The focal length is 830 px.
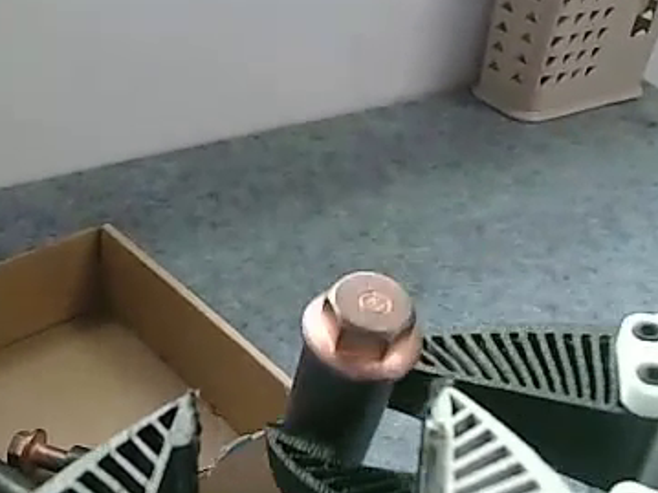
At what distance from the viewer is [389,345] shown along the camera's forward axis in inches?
5.52

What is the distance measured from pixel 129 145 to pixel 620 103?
0.415 m

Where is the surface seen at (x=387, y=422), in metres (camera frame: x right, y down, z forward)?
(0.027, 0.082, 0.385)

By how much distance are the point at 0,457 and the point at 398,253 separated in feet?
0.850

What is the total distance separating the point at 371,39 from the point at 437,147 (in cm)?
9.1

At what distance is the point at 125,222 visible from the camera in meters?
0.493

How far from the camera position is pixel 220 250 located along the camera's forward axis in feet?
1.581

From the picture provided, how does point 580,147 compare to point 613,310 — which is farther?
point 580,147

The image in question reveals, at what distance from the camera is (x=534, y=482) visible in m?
0.102

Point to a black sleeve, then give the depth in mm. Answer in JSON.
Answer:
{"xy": [343, 393], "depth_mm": 144}

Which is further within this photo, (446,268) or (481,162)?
(481,162)

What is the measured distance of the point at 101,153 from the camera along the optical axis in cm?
53.5

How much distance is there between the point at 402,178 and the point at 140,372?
256 mm

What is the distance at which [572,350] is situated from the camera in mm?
164

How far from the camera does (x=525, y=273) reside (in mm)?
499

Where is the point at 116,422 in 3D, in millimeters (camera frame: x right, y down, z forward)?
(-95, 79, 362)

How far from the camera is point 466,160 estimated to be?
60.9 centimetres

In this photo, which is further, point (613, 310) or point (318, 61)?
point (318, 61)
